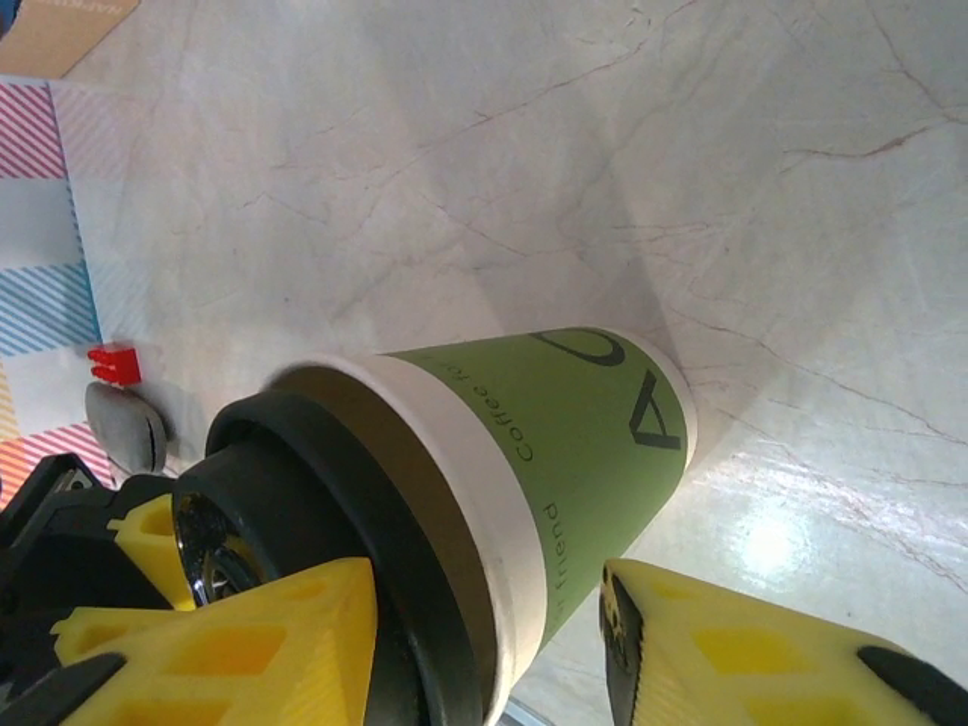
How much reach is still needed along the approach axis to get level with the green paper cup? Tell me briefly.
That'd be 3.0 centimetres.
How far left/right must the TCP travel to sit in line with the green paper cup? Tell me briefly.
Roughly 0.9 centimetres right.
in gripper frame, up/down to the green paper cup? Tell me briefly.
0.6 centimetres up.
